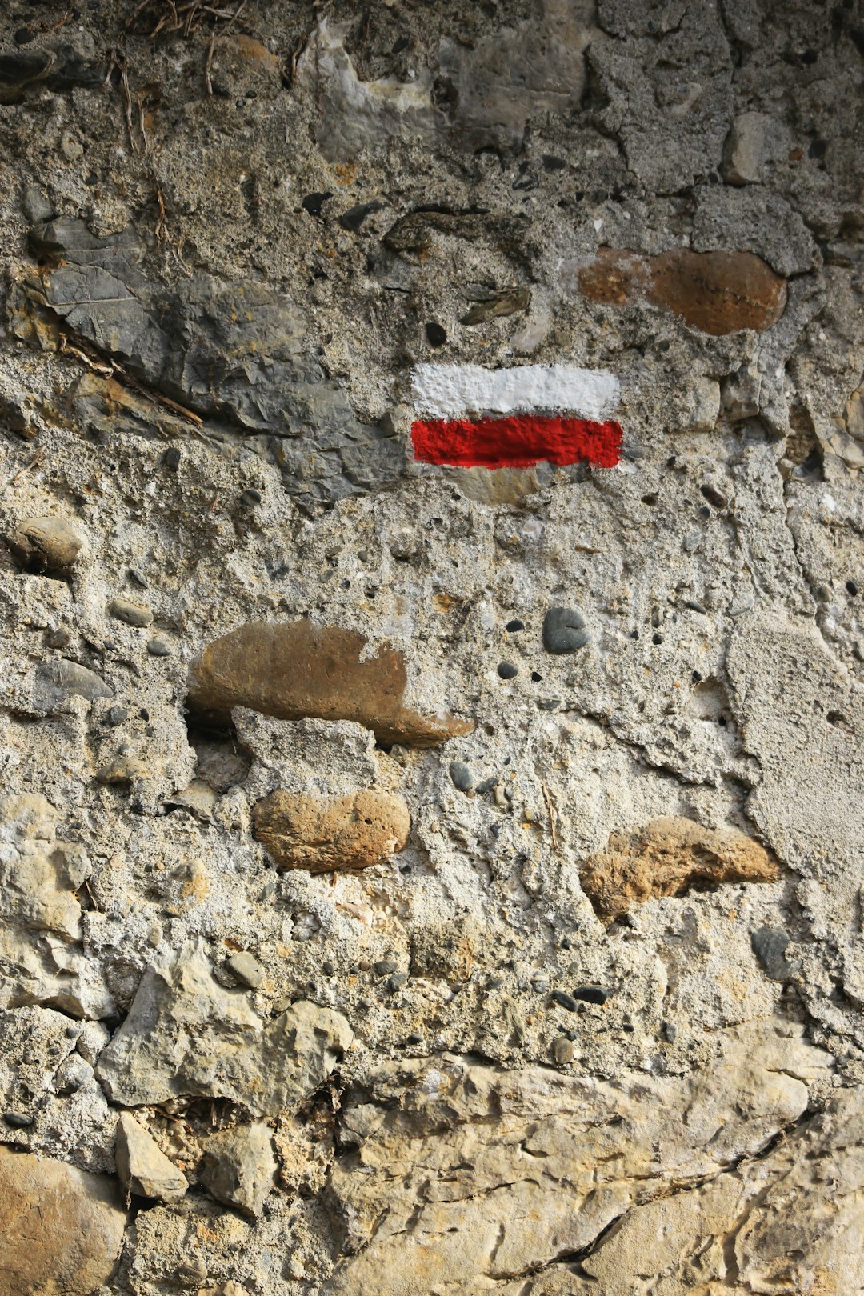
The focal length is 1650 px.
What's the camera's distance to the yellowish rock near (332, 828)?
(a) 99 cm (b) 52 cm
a
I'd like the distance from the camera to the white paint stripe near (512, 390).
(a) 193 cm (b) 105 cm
b
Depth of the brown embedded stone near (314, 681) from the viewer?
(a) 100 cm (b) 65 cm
a
